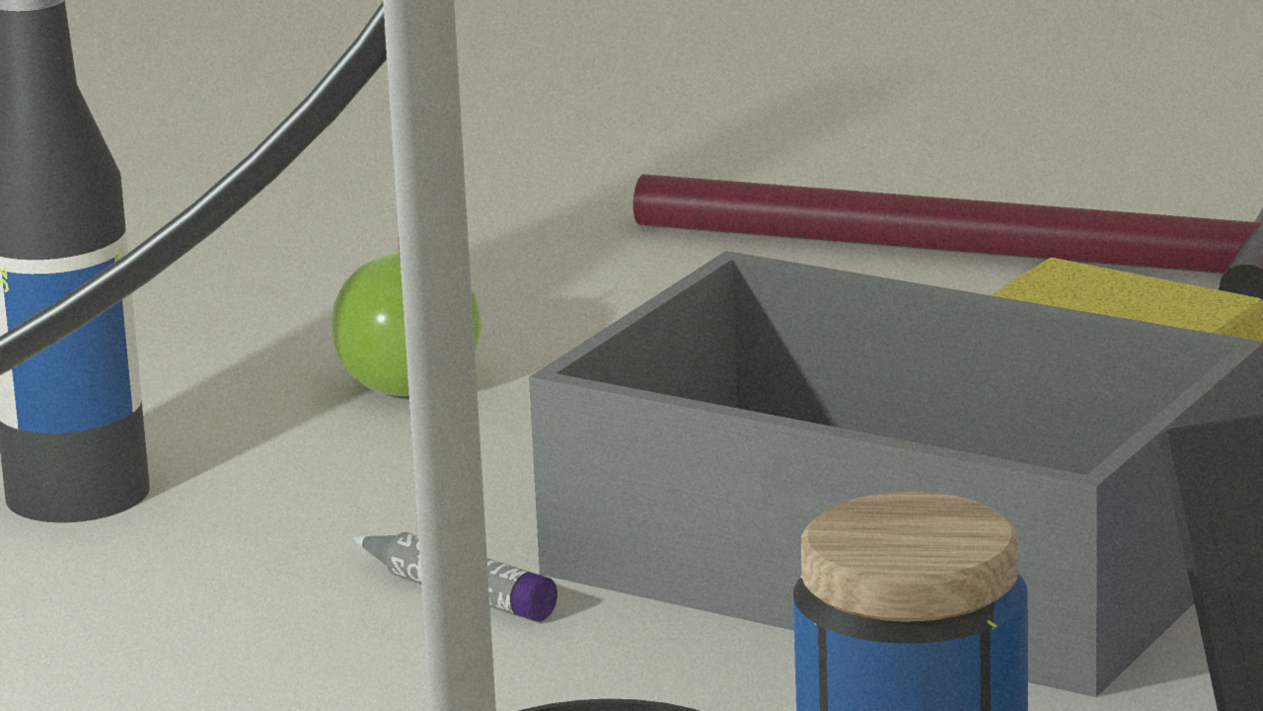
From where the picture was taken, the bin @ 893,374 is about 1.64m away.
The jar @ 911,607 appears at a camera distance of 1.21m.
Comparing the spot at pixel 1262,577 with the spot at pixel 407,516, the nearer to the camera is the spot at pixel 1262,577.
The distance from the camera to the spot at pixel 74,47 is 2.26m.
The spot at pixel 479,276 lies at roughly 1.90m from the camera.
Comparing the spot at pixel 278,300 with the spot at pixel 1221,505, the nearer to the camera is the spot at pixel 1221,505.
The estimated depth of the spot at pixel 658,524 from the camera is 1.54m.
